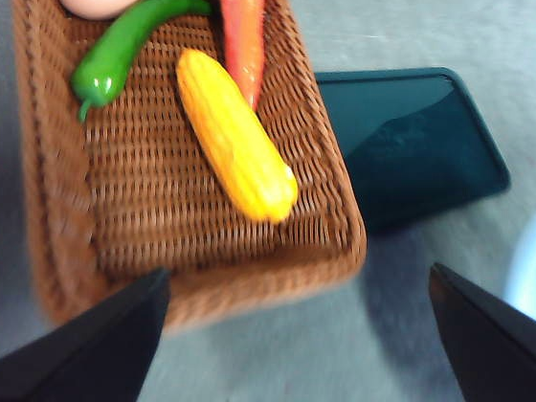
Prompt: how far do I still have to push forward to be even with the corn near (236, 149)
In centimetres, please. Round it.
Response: approximately 18 centimetres

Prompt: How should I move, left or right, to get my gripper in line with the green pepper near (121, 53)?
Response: left

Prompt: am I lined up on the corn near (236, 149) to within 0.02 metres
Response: nope

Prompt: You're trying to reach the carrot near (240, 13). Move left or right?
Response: left

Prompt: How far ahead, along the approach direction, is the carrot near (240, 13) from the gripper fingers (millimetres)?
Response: approximately 257 millimetres

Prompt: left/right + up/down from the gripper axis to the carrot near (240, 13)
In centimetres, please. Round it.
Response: 5 centimetres to the left, 7 centimetres up

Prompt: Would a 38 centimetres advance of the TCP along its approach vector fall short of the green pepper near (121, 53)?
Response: nope

